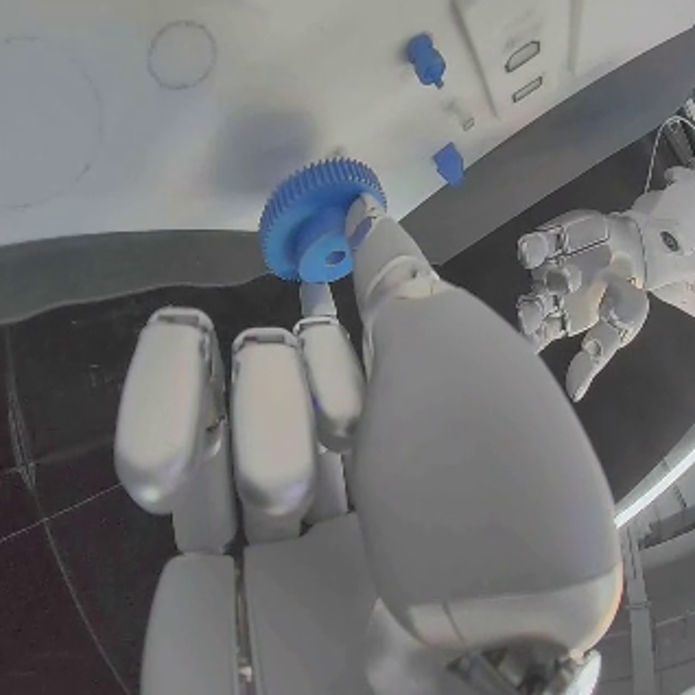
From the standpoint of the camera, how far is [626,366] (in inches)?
33.30

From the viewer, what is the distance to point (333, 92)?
0.13m

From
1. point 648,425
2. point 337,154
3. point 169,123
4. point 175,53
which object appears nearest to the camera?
point 175,53

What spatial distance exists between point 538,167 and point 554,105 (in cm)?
17.1

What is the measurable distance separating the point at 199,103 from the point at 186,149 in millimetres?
23

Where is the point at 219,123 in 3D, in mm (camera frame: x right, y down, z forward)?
(-60, -79, 113)

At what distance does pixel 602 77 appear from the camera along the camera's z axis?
6.09 inches

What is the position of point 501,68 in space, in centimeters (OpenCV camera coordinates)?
(8.6, -13.3, 12.7)

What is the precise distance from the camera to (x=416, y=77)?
13.2 cm

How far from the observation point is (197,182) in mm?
139

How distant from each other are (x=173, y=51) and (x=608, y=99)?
1.282 ft

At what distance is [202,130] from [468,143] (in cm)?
20.8

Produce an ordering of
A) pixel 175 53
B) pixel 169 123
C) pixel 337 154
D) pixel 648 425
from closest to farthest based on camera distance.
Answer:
pixel 175 53 < pixel 169 123 < pixel 337 154 < pixel 648 425

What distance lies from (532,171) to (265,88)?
395 millimetres

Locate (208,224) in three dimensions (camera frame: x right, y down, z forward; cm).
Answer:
(-9.1, -6.2, 17.6)

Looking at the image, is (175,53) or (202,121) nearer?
(175,53)

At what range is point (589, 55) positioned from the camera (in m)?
0.12

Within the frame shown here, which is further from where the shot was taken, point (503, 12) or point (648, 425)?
point (648, 425)

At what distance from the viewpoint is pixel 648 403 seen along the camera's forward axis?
0.82m

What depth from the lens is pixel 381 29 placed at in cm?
9.9

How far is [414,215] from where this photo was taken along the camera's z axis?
330mm

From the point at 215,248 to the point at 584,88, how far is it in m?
0.34

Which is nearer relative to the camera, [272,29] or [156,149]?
[272,29]
